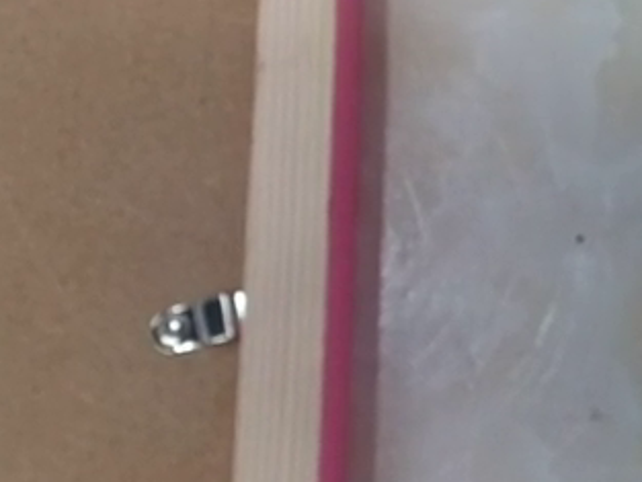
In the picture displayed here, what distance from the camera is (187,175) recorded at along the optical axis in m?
0.189

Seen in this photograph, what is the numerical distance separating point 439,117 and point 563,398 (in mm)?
54

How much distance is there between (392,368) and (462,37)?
0.201 feet

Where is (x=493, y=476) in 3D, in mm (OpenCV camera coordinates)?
(29, 40, 175)

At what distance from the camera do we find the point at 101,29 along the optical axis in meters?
0.198

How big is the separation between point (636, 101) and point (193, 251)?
0.083 meters

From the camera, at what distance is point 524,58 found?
7.36 inches

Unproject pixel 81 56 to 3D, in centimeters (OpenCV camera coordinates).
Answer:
(-4.6, -3.6, 19.7)

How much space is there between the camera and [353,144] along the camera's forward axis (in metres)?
0.188

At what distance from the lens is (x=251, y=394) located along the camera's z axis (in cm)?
17.4

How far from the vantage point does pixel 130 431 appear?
181mm

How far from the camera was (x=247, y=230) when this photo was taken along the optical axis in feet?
0.598

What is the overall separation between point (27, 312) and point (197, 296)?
34mm

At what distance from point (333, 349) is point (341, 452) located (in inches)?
0.72

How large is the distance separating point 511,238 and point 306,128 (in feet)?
0.133

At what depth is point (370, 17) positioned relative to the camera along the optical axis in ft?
0.640

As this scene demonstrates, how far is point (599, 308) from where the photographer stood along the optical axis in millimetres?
176

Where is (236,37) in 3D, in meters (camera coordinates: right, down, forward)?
(-0.015, -0.038, 0.191)
